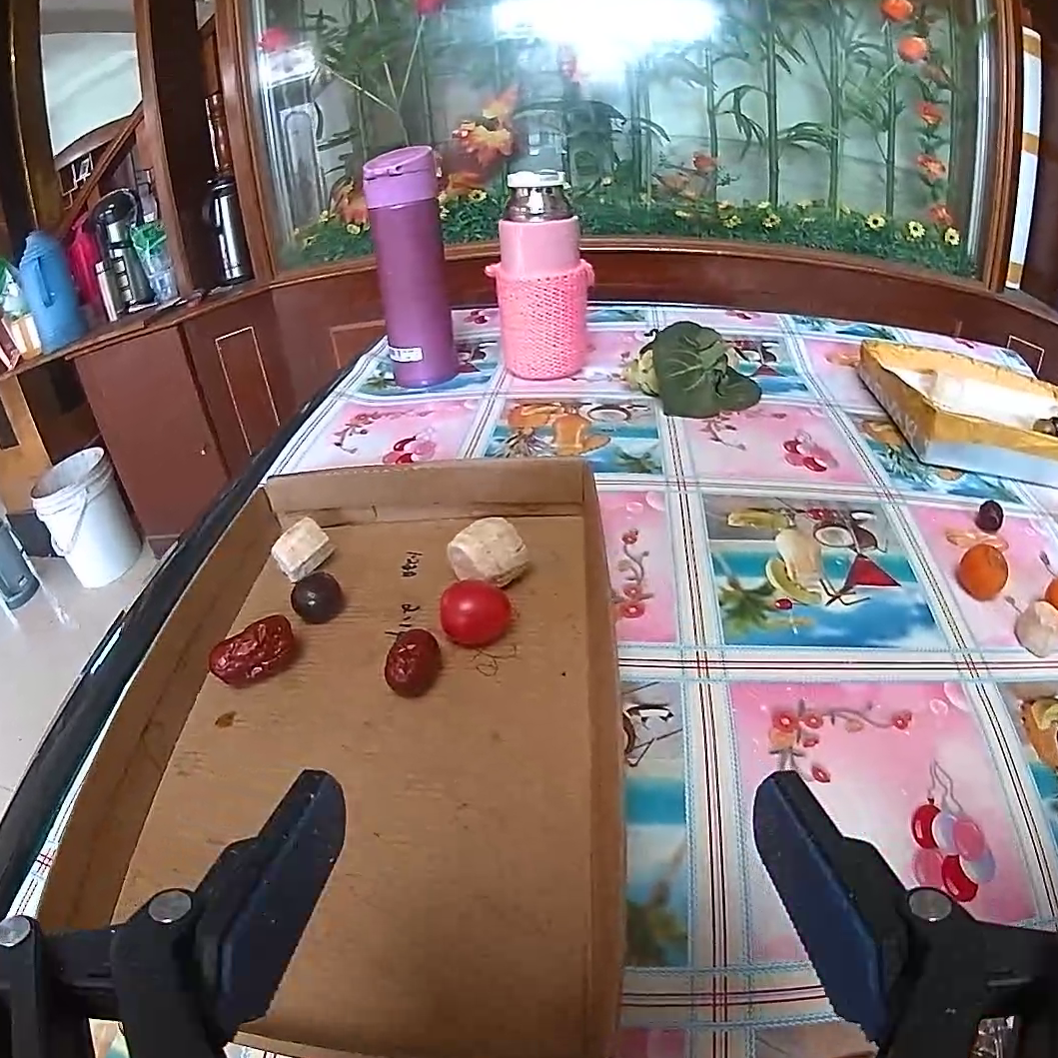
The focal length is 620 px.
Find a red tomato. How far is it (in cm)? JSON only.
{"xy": [473, 610], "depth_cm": 27.0}
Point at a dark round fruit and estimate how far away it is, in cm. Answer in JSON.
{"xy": [317, 597], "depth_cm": 29.4}
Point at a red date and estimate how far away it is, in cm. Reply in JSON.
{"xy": [251, 655], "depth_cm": 26.0}
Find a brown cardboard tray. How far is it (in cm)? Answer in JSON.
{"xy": [462, 944], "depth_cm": 18.4}
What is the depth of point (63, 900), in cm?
15.8
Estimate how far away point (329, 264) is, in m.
1.250
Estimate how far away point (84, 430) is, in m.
1.599
